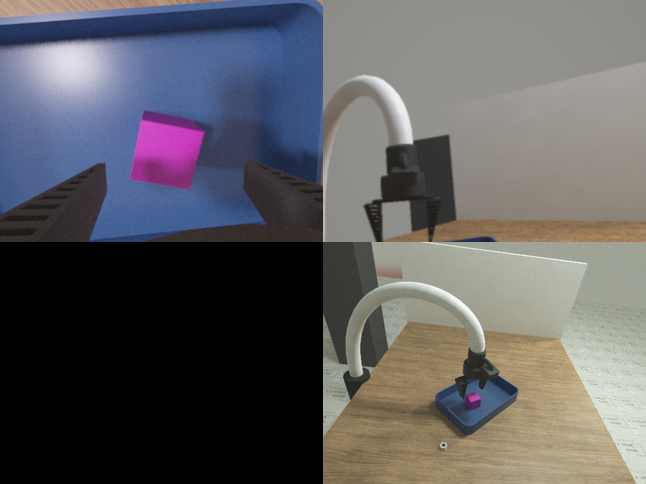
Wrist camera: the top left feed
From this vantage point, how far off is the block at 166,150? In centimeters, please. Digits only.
13.1

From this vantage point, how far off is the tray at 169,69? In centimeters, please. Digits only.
16.2

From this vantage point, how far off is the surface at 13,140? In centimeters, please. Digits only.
16.7

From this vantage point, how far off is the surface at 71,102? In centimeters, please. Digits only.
16.3

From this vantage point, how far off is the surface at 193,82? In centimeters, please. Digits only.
16.4

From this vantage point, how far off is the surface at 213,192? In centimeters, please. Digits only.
18.5

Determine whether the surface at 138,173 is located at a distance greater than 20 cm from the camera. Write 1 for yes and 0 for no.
0

